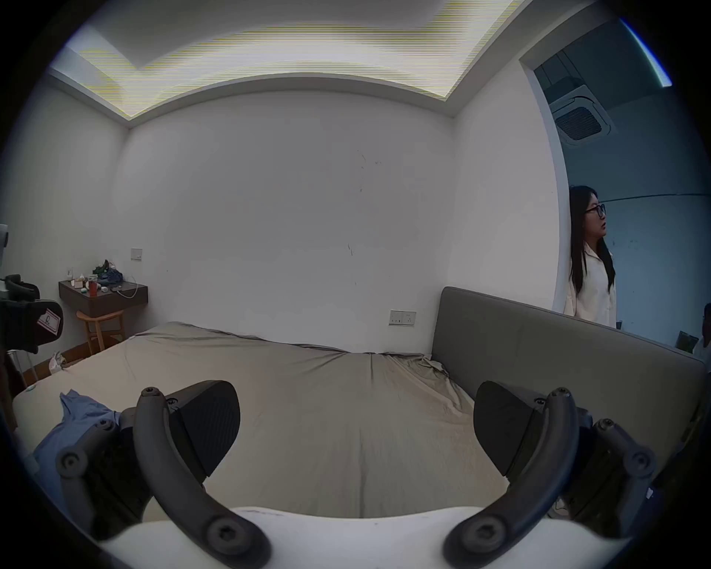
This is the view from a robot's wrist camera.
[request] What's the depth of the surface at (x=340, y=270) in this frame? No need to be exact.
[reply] Approx. 129 cm
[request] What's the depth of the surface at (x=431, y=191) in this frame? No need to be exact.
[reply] Approx. 129 cm
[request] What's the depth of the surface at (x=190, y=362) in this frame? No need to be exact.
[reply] Approx. 80 cm
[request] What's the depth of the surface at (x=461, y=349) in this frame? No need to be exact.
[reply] Approx. 101 cm
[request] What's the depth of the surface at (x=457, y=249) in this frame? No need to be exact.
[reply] Approx. 129 cm
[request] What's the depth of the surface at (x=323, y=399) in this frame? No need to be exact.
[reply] Approx. 80 cm
